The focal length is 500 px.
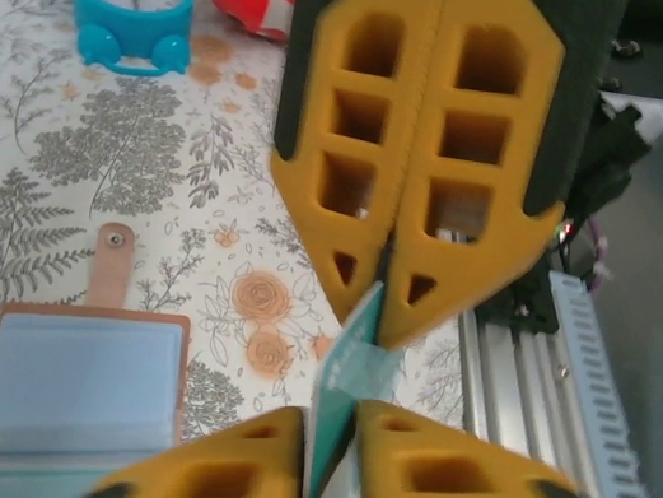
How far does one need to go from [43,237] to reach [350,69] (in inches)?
11.49

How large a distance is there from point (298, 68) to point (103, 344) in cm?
24.3

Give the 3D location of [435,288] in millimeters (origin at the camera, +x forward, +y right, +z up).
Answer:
(87, 18, -7)

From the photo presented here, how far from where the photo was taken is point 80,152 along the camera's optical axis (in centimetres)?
36.2

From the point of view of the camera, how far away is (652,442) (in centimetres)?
37.2

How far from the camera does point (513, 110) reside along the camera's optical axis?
0.078 metres

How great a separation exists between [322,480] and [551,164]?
59 mm

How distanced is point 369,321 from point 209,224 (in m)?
0.291

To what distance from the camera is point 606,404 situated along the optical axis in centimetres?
37.7

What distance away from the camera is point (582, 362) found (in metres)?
0.394

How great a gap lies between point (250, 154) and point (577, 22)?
360mm

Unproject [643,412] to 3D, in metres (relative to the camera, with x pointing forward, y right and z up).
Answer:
(0.386, 0.238, -0.124)

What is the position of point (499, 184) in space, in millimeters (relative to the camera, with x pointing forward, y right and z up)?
(80, 27, 10)

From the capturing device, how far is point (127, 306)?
30.4 cm

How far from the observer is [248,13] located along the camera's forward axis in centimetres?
46.8

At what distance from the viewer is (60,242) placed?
0.315 meters

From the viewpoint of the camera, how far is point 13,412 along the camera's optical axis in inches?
9.68

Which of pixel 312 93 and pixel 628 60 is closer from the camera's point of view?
pixel 312 93

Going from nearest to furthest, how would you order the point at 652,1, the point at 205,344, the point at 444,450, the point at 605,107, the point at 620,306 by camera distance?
the point at 444,450 → the point at 652,1 → the point at 205,344 → the point at 605,107 → the point at 620,306

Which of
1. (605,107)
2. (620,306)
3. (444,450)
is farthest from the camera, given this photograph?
(620,306)

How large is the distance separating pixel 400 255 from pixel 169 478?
4.9 cm

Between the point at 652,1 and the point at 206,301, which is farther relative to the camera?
the point at 206,301
